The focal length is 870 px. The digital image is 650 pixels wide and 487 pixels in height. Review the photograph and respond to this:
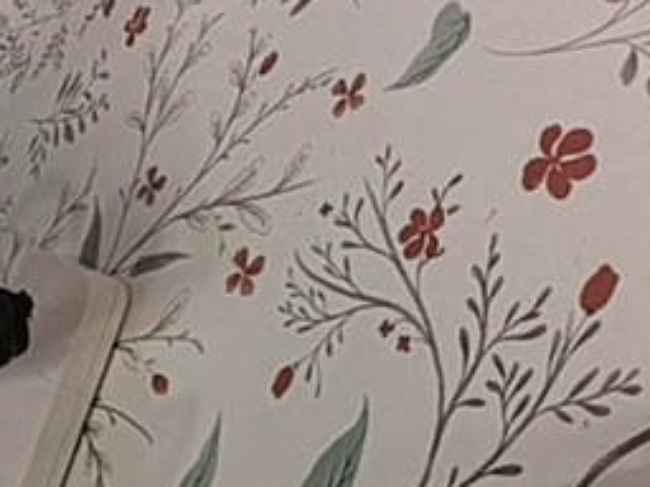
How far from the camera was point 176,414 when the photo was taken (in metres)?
0.23

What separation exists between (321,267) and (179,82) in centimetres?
10.5

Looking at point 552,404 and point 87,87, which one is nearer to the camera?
point 552,404

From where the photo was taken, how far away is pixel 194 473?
219 mm

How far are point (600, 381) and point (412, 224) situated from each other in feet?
0.20

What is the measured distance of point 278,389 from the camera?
20.8cm

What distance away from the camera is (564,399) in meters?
0.16

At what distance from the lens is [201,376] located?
0.23 m

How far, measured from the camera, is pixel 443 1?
0.21 m

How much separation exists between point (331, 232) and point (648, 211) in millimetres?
82

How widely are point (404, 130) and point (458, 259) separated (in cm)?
3.9

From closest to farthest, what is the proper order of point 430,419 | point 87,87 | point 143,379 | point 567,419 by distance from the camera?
point 567,419
point 430,419
point 143,379
point 87,87

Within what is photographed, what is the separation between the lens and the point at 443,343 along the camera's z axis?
0.18 meters

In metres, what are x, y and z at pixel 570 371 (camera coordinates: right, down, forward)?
(0.046, 0.023, 0.158)

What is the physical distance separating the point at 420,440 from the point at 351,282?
44 millimetres

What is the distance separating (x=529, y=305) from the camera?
0.17 m

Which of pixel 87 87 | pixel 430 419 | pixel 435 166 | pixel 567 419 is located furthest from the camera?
pixel 87 87

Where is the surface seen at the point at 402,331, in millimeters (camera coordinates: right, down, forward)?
(17, 19, 188)

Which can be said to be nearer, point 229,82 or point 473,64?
point 473,64

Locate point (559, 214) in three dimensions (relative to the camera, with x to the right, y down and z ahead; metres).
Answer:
(0.047, -0.007, 0.170)

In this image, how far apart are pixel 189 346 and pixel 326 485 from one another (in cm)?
6.7

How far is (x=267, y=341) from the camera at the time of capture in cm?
21.6

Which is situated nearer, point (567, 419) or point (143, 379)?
point (567, 419)
